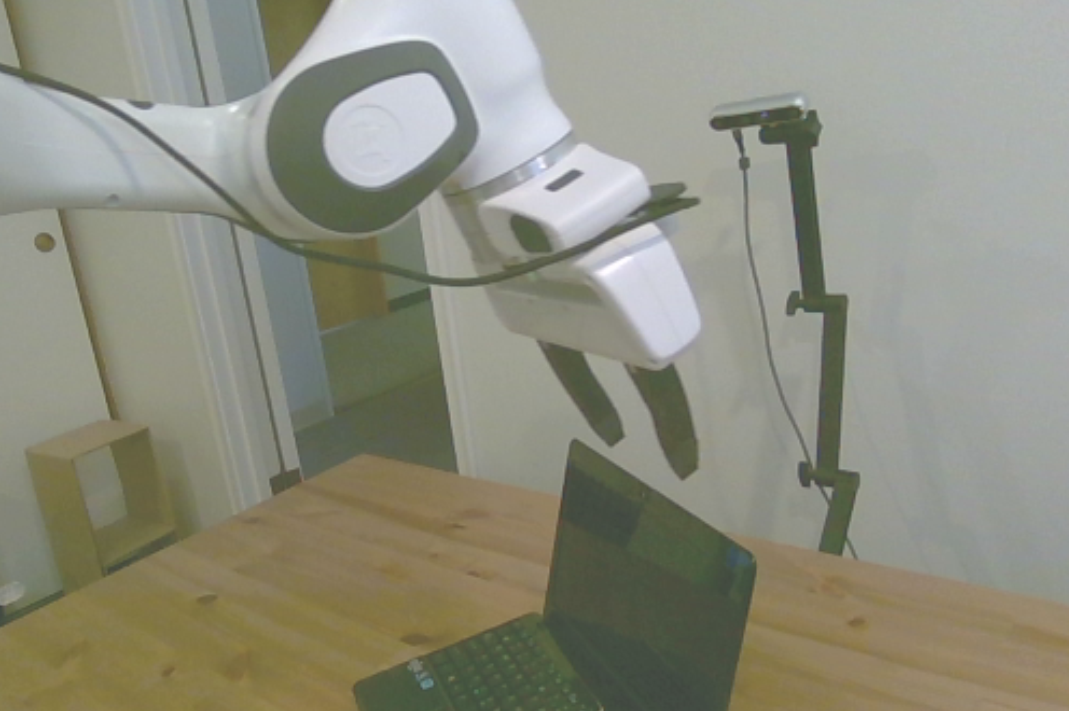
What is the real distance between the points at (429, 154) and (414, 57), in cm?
4.8
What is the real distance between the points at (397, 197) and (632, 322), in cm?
13.8
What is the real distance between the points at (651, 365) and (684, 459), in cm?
7.7
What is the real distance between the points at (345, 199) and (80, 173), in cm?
15.9
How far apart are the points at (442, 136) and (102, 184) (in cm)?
19.6
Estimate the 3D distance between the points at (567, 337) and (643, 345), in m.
0.090
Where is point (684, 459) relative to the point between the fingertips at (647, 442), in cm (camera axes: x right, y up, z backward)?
1.5, -0.7, 4.5
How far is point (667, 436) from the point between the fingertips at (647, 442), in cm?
6.0
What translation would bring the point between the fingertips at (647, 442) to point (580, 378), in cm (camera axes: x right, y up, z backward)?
-4.4, 4.4, -1.7
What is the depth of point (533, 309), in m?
0.563
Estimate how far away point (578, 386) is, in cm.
60.2
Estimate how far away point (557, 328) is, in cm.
54.8
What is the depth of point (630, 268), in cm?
44.7
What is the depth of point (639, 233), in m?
0.452
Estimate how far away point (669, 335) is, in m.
0.457
